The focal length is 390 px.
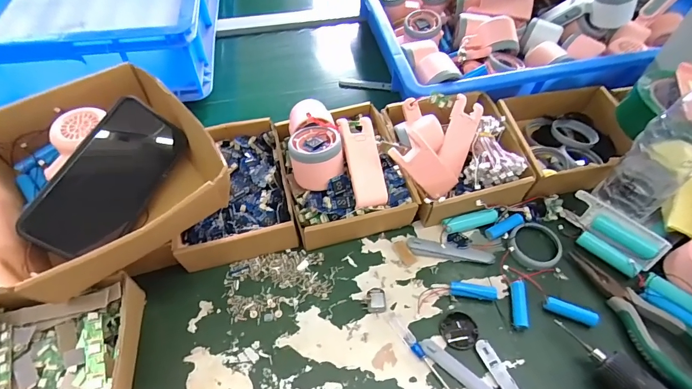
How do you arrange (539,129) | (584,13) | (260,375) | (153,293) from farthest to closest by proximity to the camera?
(584,13), (539,129), (153,293), (260,375)

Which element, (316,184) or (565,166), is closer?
(316,184)

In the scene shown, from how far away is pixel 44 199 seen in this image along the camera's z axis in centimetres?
34.6

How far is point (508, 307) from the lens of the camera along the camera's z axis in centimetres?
41.2

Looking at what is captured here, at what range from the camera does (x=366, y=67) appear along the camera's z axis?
73.0cm

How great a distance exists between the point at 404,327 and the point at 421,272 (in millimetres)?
68

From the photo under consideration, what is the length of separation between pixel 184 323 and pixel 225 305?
44 millimetres

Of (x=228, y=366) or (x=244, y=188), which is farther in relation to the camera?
(x=244, y=188)

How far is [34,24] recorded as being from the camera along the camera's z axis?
68.6 centimetres

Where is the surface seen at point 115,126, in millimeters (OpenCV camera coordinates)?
(-237, -69, 396)

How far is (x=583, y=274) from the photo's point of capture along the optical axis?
43.4cm

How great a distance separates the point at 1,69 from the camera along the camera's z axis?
50.7 cm

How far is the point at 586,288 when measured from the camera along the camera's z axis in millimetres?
427

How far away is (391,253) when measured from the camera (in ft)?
1.475

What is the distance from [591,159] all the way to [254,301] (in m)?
0.466

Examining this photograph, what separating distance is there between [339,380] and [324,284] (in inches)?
3.91

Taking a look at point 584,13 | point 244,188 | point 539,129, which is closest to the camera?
point 244,188

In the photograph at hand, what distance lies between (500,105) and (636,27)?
0.310m

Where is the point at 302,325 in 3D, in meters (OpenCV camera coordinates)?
(-0.045, 0.137, 0.402)

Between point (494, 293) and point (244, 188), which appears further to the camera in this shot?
point (244, 188)

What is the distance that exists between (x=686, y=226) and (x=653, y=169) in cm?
6.8

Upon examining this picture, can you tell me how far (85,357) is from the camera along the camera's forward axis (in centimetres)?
34.6

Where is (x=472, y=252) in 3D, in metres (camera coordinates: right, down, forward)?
(0.146, 0.067, 0.444)
